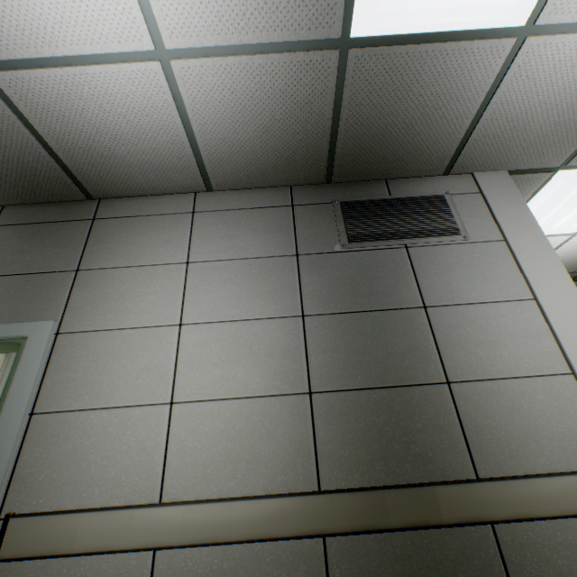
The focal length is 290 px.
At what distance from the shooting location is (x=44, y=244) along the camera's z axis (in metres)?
2.25

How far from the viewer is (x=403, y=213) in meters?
2.29

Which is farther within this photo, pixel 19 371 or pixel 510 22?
pixel 19 371

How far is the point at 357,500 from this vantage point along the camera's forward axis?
142 cm

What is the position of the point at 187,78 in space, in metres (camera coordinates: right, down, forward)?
(-0.59, -1.23, 1.69)

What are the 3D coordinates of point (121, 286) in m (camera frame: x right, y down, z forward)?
(-1.20, -0.02, 2.06)

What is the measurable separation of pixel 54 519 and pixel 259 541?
101 cm

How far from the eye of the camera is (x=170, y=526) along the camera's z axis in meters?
1.39

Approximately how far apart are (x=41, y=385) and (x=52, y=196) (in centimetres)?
155

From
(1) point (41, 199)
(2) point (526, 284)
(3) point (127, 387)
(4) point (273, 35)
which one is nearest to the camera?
(4) point (273, 35)

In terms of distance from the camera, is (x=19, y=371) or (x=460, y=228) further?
(x=460, y=228)

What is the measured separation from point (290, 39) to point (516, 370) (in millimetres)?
2278

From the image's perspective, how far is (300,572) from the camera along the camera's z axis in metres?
1.33

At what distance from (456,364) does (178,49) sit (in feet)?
7.87

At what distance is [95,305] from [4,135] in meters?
1.25

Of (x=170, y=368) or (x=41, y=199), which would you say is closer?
(x=170, y=368)

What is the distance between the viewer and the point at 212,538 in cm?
136

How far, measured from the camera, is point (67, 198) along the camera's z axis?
241 centimetres

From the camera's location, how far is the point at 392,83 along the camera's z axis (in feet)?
5.85

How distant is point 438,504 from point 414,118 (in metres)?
2.31

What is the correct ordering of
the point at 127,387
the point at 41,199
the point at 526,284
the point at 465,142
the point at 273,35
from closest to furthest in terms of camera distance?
the point at 273,35 → the point at 127,387 → the point at 526,284 → the point at 465,142 → the point at 41,199

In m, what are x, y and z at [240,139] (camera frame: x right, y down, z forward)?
(-0.34, -1.06, 2.04)

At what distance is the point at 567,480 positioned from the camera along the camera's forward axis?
1433 mm
